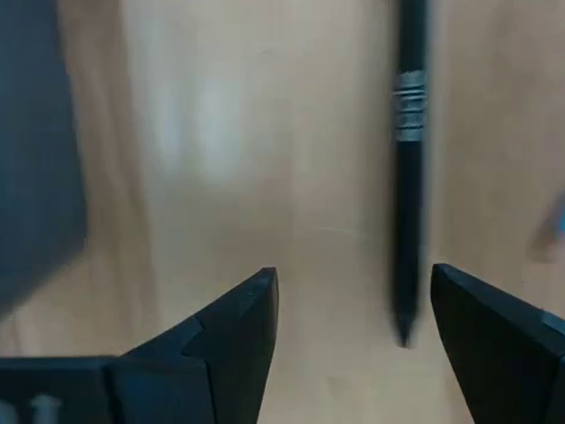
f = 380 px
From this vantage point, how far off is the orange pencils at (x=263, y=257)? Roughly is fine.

This photo doesn't show any orange pencils.

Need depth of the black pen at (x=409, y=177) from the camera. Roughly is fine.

From the lens, the black pen at (x=409, y=177) is about 11 centimeters away.

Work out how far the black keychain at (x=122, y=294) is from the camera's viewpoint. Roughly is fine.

No black keychain in view, so I can't say.

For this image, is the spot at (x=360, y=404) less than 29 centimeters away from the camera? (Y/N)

Y

